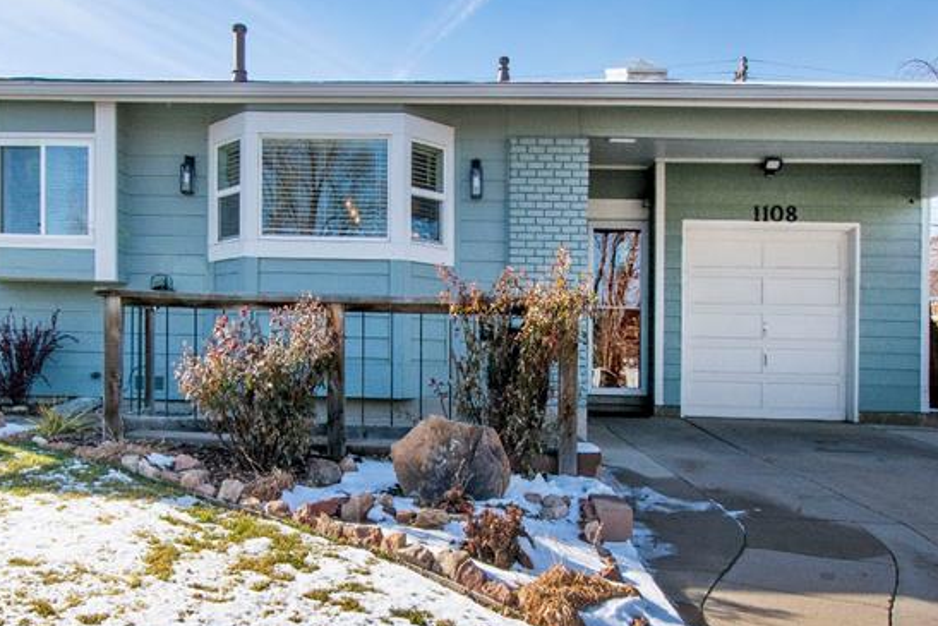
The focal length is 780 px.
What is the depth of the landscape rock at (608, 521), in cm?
395.9
